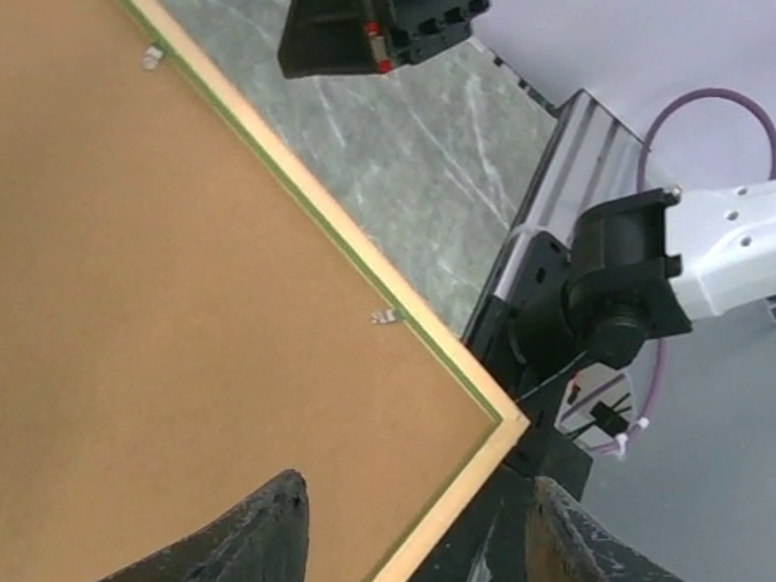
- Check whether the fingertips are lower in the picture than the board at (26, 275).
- Yes.
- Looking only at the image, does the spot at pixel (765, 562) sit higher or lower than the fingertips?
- Lower.
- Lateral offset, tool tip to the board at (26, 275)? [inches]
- Left 8.2 inches.
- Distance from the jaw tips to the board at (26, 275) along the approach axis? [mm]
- ~204 millimetres.
